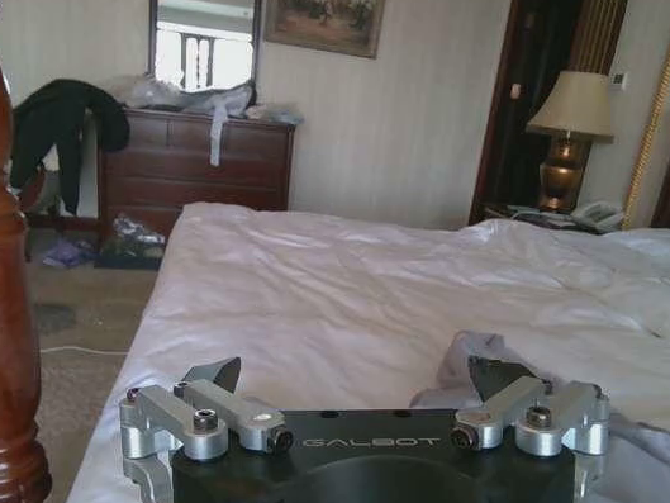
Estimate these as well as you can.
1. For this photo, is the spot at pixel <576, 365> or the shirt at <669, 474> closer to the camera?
shirt at <669, 474>
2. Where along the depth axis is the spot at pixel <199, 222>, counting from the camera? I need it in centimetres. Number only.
150.5
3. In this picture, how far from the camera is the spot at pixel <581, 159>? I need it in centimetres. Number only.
285.9
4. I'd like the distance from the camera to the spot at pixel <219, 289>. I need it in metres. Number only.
1.010
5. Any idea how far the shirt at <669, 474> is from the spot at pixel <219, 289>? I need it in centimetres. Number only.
77.7
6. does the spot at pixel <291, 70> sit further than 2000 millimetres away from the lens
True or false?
true
